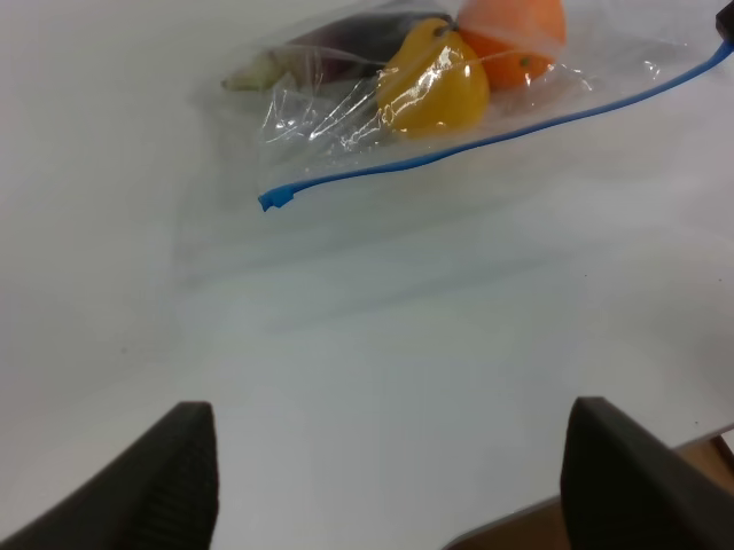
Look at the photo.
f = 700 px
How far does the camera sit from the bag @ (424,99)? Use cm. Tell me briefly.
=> Maybe 44.3 cm.
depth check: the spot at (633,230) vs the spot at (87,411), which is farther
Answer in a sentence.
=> The spot at (633,230) is more distant.
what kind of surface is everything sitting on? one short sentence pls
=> Everything is on a smooth white tabletop.
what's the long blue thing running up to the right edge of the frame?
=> a plastic bag's slider zipper
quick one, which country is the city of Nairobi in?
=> Kenya
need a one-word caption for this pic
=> Produce
